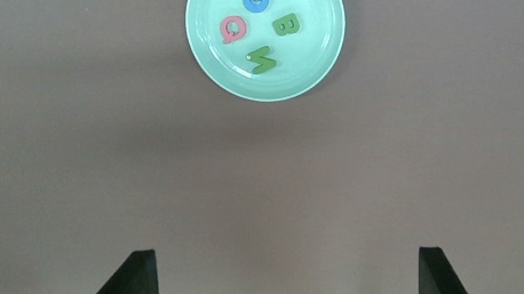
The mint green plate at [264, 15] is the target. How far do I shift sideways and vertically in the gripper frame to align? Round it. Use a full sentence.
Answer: The alignment correction needed for the mint green plate at [264, 15] in the gripper's own frame is 2 inches left and 4 inches up.
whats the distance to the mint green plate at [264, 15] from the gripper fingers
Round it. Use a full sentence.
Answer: The mint green plate at [264, 15] lies roughly 17 inches from the fingertips.
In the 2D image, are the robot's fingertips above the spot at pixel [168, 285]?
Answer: Yes.
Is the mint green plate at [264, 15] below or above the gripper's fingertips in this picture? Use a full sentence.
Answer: The mint green plate at [264, 15] appears above the gripper's fingertips in the picture.
